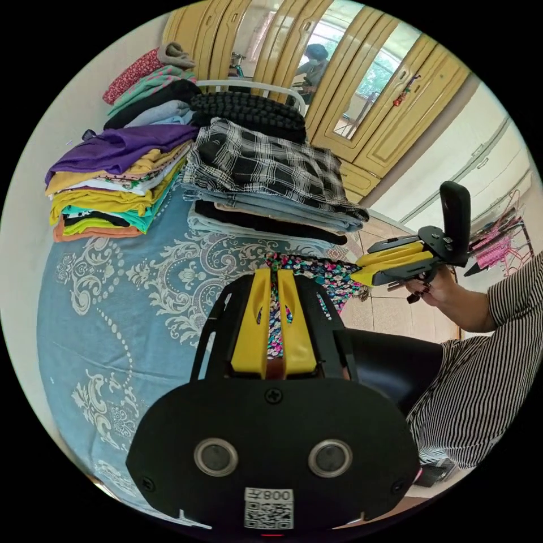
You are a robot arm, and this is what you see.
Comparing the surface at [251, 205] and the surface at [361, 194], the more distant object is the surface at [361, 194].
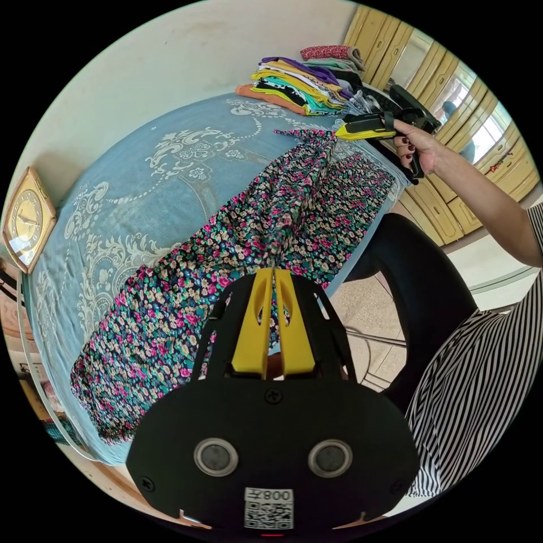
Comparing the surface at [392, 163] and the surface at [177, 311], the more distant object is the surface at [392, 163].
